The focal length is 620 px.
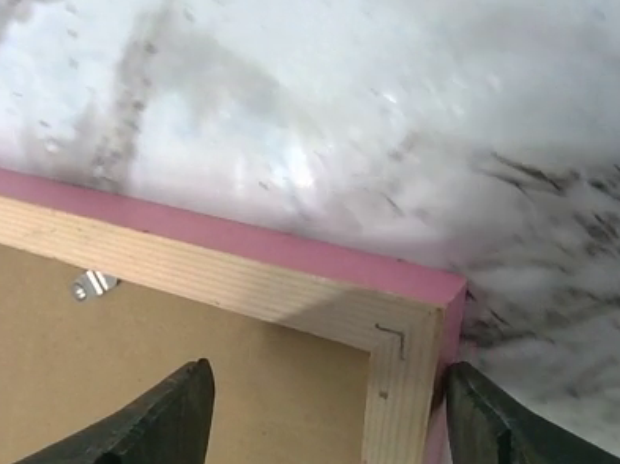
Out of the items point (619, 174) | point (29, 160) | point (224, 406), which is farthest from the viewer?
point (29, 160)

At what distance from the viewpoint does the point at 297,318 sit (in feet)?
0.48

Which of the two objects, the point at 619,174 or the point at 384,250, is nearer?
the point at 619,174

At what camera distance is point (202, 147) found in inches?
6.64

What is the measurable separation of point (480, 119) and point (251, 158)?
5.9 centimetres

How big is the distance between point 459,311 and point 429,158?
0.04m

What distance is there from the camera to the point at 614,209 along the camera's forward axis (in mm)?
123

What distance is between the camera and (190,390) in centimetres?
12.8

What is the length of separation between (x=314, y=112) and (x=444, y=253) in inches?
1.78

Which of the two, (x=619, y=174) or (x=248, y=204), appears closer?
(x=619, y=174)

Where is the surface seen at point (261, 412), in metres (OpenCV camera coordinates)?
(-0.014, 0.052, 0.174)

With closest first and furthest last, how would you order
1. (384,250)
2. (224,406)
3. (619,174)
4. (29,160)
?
(619,174)
(384,250)
(224,406)
(29,160)

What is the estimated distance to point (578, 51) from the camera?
12.0cm

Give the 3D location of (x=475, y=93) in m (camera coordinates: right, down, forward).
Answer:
(0.035, -0.029, 0.131)

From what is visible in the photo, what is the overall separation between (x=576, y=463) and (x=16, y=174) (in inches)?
7.26

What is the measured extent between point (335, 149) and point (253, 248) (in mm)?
31

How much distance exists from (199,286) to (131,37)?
6.8cm

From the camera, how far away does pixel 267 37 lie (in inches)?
5.94

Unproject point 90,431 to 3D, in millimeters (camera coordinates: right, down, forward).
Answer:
(-36, 33, 101)

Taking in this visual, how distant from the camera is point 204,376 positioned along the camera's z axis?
0.14m

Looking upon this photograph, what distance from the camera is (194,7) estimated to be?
158 millimetres

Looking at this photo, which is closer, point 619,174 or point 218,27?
point 619,174

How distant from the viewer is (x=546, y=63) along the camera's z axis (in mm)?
123
